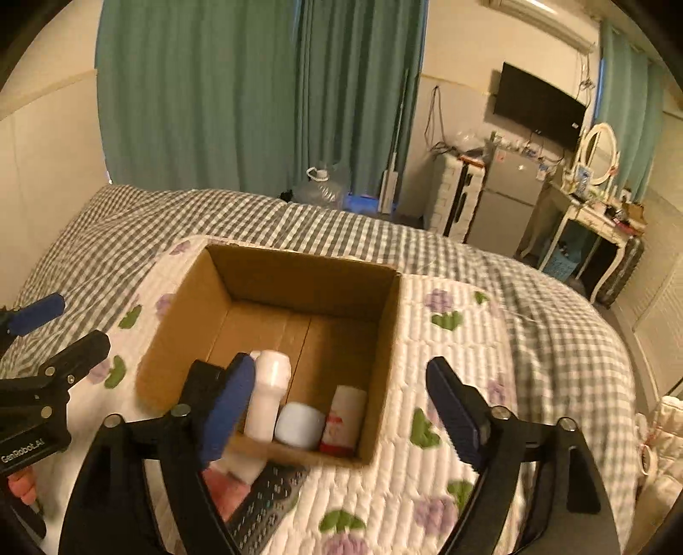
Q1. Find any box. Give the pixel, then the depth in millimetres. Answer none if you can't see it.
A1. x=386, y=367, 208 mm

